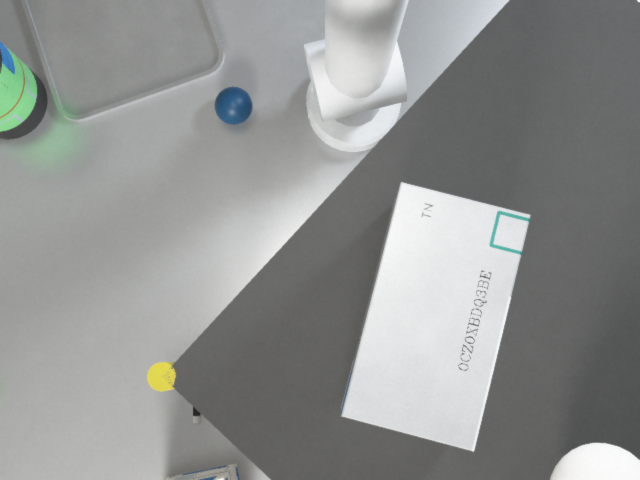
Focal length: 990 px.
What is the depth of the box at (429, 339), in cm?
50.5
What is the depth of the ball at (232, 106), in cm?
109.7
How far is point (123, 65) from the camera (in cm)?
114.6
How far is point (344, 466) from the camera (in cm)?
57.3
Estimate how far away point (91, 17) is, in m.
1.15
